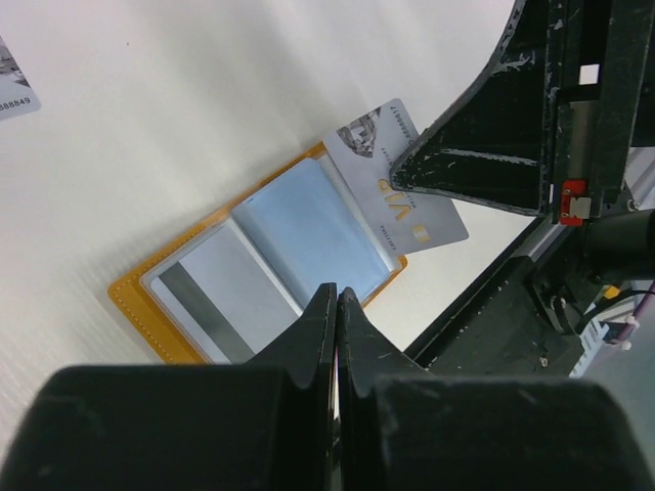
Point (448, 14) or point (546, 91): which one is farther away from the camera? Point (448, 14).
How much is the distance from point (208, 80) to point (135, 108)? 4.5 centimetres.
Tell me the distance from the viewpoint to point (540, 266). 35.0 centimetres.
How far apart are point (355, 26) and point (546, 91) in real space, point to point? 18.9 centimetres.
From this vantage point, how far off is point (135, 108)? 21.2 centimetres.
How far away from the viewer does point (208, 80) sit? 23.2 centimetres.
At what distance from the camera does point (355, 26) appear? 28.6 centimetres.
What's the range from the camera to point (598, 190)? 14.1 centimetres.
